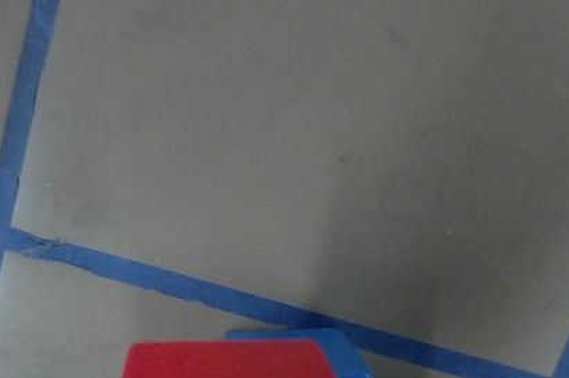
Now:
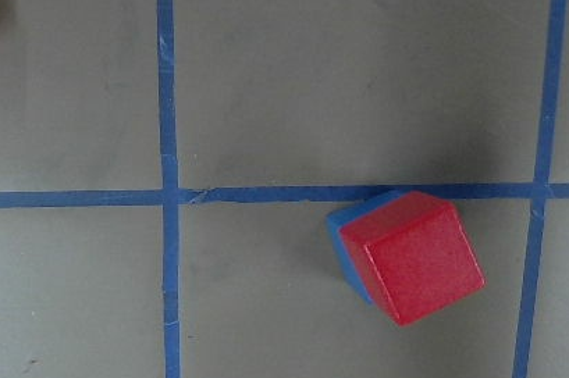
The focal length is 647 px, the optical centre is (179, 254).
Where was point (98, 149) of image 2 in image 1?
out of view
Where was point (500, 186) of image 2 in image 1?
[500, 369]
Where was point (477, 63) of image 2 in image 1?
[518, 173]
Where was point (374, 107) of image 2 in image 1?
[342, 194]
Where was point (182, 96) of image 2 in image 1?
[52, 89]
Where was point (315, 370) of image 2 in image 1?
out of view
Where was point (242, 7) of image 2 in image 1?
out of view
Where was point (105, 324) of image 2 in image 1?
out of view
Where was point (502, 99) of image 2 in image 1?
[541, 240]
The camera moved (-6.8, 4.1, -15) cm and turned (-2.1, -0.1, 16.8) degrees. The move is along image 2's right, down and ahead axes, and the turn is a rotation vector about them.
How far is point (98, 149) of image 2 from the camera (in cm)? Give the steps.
Same point in image 1: out of view, so can't triangulate
Depth by eye ≈ 40.2 cm
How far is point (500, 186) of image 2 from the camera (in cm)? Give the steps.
Same point in image 1: (500, 369)
Lens distortion: small
Corrected for the turn = (500, 369) rotated by (2.1, 0.1, -16.8) degrees = (516, 248)
Parallax in y = 248 - 186 = 62 px
Pixels from centre = 248 - 254 = -6 px
Depth = (focal length · move down - pixels from centre · move ahead) / parallax = (647 · 4.1 - (-6) · (-15)) / 62 = (2652.7 - 90) / 62 = 2562.7 / 62 = 41.3 cm
